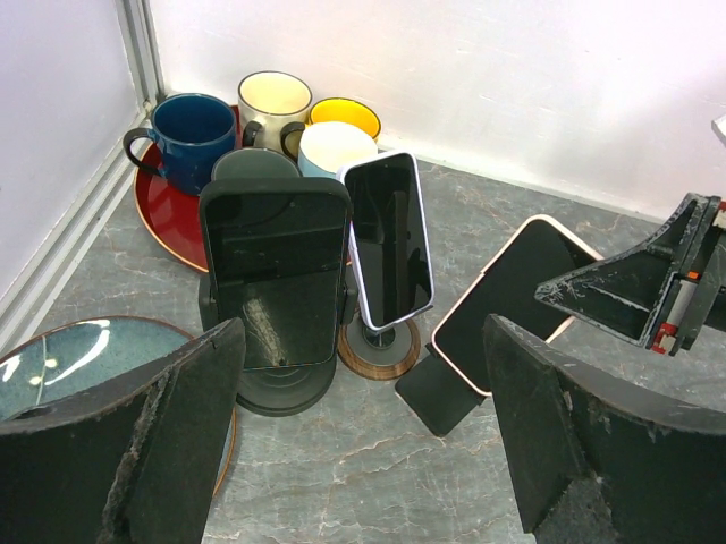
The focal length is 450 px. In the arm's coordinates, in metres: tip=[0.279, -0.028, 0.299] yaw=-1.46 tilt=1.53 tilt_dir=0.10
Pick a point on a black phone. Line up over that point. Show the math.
Black phone: at (276, 232)
Spot straight below the gripper: (294, 498)
Gap right in the image ~ -0.036 m
Gap up in the image ~ 0.080 m
Image right, in the arm's axes = (cos(yaw), sin(yaw)) = (cos(-1.46), sin(-1.46)) = (0.111, -0.994)
Image up, in the arm's axes = (-sin(yaw), cos(yaw)) = (0.994, 0.111)
Move = gap right * image right + gap up * image up = -0.036 * (0.111, -0.994) + 0.080 * (0.994, 0.111) = (0.076, 0.045) m
Target = tip + move = (0.279, -0.028) + (0.076, 0.045) = (0.355, 0.017) m
Distance to move = sqrt(0.076**2 + 0.045**2) = 0.088 m
Lined up already (within 0.02 m)? 0.088 >= 0.02, so no
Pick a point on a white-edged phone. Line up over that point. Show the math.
White-edged phone: at (389, 238)
Spot straight below the gripper: (294, 498)
Gap right in the image ~ 0.053 m
Gap up in the image ~ 0.181 m
Image right, in the arm's axes = (cos(yaw), sin(yaw)) = (cos(-1.46), sin(-1.46)) = (0.111, -0.994)
Image up, in the arm's axes = (-sin(yaw), cos(yaw)) = (0.994, 0.111)
Move = gap right * image right + gap up * image up = 0.053 * (0.111, -0.994) + 0.181 * (0.994, 0.111) = (0.186, -0.033) m
Target = tip + move = (0.279, -0.028) + (0.186, -0.033) = (0.465, -0.061) m
Distance to move = sqrt(0.186**2 + (-0.033)**2) = 0.189 m
Lined up already (within 0.02 m)? 0.189 >= 0.02, so no
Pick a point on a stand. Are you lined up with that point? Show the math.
Stand: at (383, 356)
Spot straight below the gripper: (294, 498)
Gap right in the image ~ 0.078 m
Gap up in the image ~ 0.135 m
Image right, in the arm's axes = (cos(yaw), sin(yaw)) = (cos(-1.46), sin(-1.46)) = (0.111, -0.994)
Image up, in the arm's axes = (-sin(yaw), cos(yaw)) = (0.994, 0.111)
Move = gap right * image right + gap up * image up = 0.078 * (0.111, -0.994) + 0.135 * (0.994, 0.111) = (0.143, -0.063) m
Target = tip + move = (0.279, -0.028) + (0.143, -0.063) = (0.422, -0.091) m
Distance to move = sqrt(0.143**2 + (-0.063)**2) = 0.156 m
Lined up (within 0.02 m)? 0.156 >= 0.02, so no
